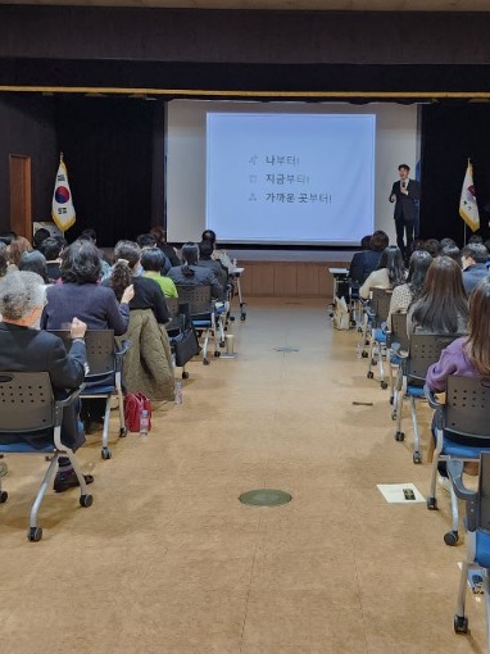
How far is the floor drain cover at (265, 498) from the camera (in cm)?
435.9
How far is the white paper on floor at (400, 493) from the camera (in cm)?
443.8
